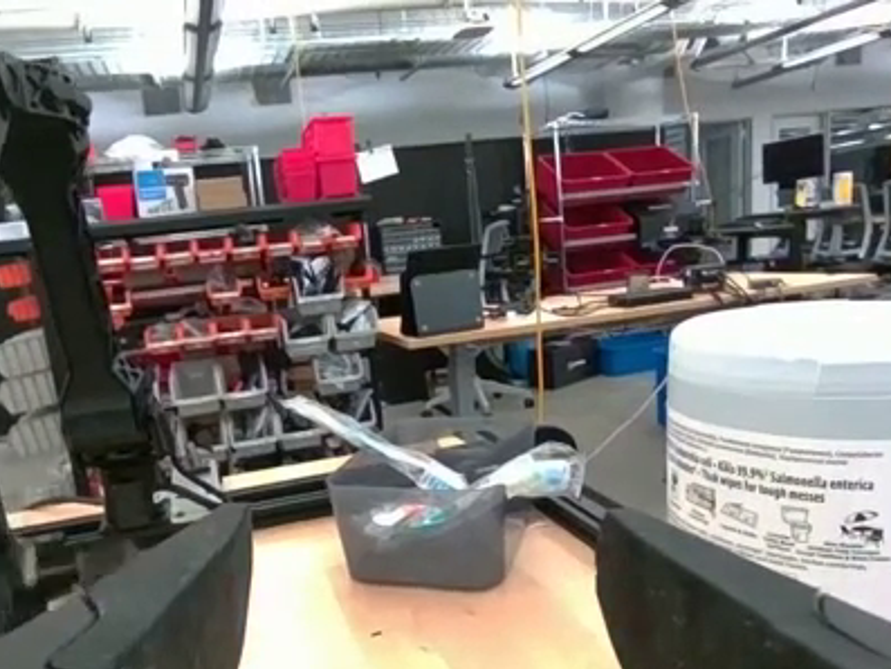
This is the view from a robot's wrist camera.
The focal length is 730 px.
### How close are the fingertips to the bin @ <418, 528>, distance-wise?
438 mm

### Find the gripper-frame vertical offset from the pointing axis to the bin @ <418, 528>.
down: 218 mm

